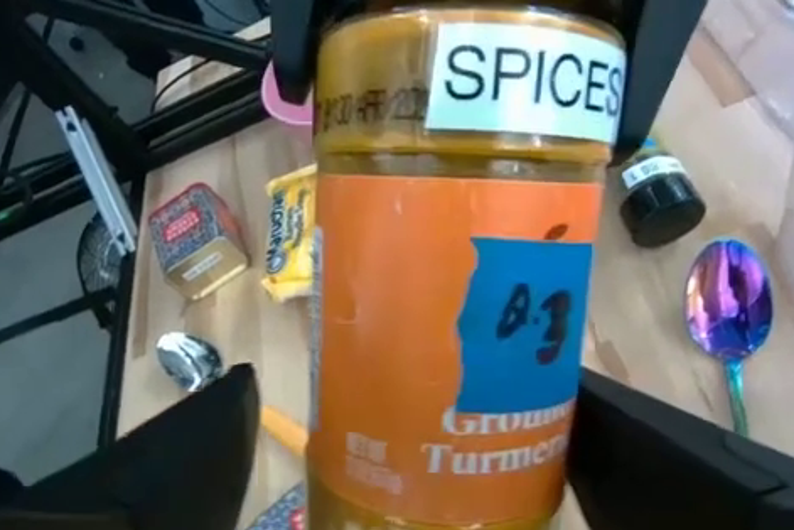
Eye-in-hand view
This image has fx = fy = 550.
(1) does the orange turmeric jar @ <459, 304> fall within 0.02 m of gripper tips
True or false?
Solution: False.
